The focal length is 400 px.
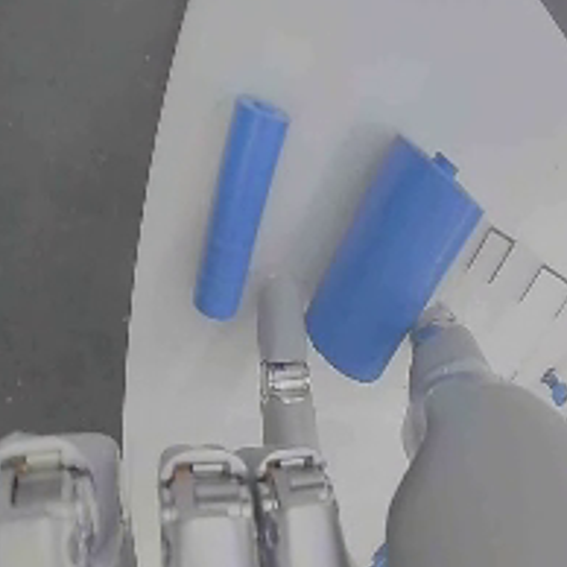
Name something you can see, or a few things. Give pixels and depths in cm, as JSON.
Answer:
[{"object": "thick blue cylinder", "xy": [393, 255], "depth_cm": 11.3}, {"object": "thin blue pin", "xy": [241, 208], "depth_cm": 10.5}]

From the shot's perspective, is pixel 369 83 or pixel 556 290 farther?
pixel 556 290

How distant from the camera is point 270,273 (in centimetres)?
13.6

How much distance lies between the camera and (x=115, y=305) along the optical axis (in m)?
0.128

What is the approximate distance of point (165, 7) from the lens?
0.093 metres

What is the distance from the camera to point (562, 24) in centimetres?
11.7

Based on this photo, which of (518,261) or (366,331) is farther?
(518,261)

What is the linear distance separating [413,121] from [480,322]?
8.4 cm

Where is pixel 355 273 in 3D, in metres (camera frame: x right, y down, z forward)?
(0.022, -0.003, 0.121)

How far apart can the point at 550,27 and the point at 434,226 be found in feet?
0.279

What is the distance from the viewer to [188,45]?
95 mm

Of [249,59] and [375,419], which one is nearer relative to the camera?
[249,59]

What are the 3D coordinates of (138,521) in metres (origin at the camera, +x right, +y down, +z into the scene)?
(-0.073, 0.087, 0.171)

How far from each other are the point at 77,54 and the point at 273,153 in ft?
0.180

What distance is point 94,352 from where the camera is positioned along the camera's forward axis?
13.2 centimetres

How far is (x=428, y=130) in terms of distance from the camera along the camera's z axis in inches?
4.94

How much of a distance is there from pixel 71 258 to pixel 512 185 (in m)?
0.163

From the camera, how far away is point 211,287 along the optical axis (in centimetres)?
11.6
